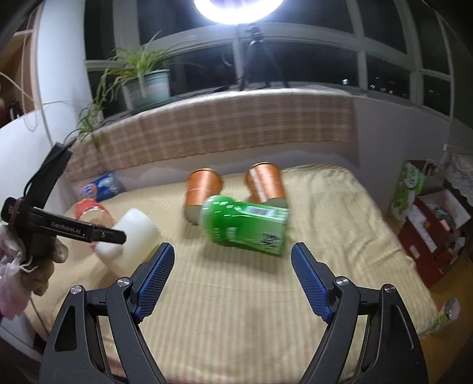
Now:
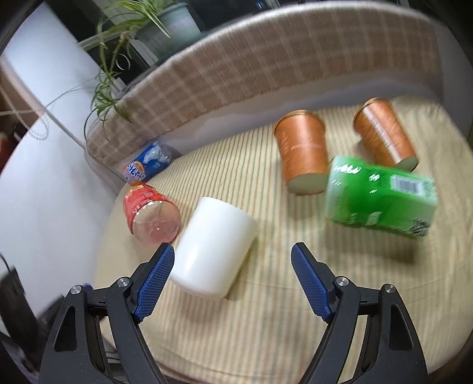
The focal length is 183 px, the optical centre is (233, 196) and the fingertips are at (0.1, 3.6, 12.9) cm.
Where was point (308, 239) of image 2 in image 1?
[191, 250]
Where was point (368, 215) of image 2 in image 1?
[225, 230]
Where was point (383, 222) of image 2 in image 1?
[240, 236]
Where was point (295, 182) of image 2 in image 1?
[188, 211]
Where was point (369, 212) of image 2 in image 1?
[226, 228]
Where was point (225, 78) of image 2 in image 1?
[170, 139]
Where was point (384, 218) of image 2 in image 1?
[240, 233]
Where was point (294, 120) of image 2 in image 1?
[199, 173]
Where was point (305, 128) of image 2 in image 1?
[204, 179]
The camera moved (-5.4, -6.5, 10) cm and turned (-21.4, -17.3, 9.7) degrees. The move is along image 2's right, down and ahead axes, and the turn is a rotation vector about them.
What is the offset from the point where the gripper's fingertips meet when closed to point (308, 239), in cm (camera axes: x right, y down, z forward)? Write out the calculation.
Match in image 1: (191, 250)
Lens distortion: small
With the camera's turn undone = (191, 250) rotated by (21.4, 17.3, -9.7) degrees = (251, 181)
Disparity in y = 181 - 239 = -58 px
Pixels from centre = 181 - 196 = -15 px
Depth = (focal length * move down - pixels from centre * move ahead) / disparity = (183 * (-6.5) - (-15) * 10) / (-58) = (-1189.5 - (-150)) / (-58) = -1039.5 / (-58) = 17.9 cm
Right of the camera: about 8.0 cm
Down from the camera: about 4.6 cm
From the fingertips = (right, down, depth) - fingertips = (8.0, 4.6, 17.9) - (0.1, 3.6, 12.9) = (7.9, 1.0, 5.0) cm
Between the fingers? no
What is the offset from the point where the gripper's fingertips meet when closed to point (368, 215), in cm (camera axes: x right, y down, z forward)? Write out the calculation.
Match in image 1: (225, 230)
Lens distortion: too large to triangulate
Depth by eye: about 12.6 cm
Right of the camera: about 11.7 cm
Down from the camera: about 1.7 cm
From the fingertips = (right, down, depth) - fingertips = (11.7, 1.7, 12.6) - (0.1, 3.6, 12.9) = (11.6, -1.9, -0.3) cm
Between the fingers? no
